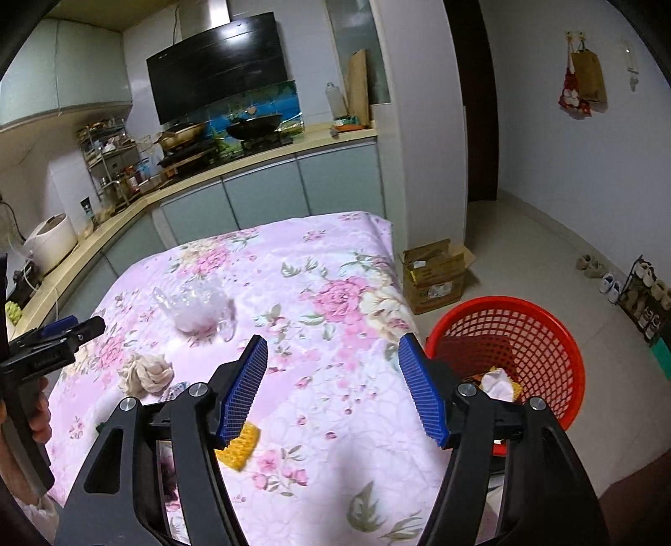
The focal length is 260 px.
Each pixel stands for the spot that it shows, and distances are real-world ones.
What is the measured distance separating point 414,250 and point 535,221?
138.4cm

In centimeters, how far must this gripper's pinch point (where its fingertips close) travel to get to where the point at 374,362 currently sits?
12.2

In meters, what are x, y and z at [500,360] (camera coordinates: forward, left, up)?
(0.317, -0.255, -0.129)

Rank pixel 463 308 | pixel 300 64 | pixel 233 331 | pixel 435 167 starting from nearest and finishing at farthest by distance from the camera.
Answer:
pixel 463 308
pixel 233 331
pixel 435 167
pixel 300 64

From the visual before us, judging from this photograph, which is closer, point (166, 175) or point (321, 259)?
point (321, 259)

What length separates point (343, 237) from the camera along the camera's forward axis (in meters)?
0.453

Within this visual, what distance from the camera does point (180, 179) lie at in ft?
3.586

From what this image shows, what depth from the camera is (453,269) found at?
41.16 inches

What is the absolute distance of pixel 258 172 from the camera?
1079 mm

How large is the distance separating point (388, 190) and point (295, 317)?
101.0 centimetres

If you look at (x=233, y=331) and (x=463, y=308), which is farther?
(x=233, y=331)

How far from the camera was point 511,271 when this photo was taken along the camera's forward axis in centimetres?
123.1

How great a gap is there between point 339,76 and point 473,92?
3.627 feet

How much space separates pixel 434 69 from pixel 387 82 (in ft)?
0.659

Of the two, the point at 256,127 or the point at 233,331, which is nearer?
the point at 233,331

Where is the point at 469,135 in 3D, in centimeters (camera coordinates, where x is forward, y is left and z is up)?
(166.3, -111.7, 114.8)

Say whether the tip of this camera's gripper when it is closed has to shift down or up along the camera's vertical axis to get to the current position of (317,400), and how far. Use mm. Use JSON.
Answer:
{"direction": "down", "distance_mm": 78}

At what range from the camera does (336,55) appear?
1.199 m

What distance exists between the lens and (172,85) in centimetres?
100.6

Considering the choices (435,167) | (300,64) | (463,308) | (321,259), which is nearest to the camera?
(463,308)

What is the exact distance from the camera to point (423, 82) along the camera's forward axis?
0.719 meters

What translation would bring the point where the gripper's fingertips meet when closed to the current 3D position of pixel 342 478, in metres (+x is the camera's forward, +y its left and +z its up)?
(0.026, -0.007, -0.120)

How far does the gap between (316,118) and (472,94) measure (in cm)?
129.7

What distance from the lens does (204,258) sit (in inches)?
19.00

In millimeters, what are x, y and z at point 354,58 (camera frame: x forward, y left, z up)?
(910, -103, 1040)

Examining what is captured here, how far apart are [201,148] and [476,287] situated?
158.8 centimetres

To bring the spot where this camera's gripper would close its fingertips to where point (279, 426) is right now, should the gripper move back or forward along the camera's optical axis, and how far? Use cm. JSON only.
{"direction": "forward", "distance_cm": 7.2}
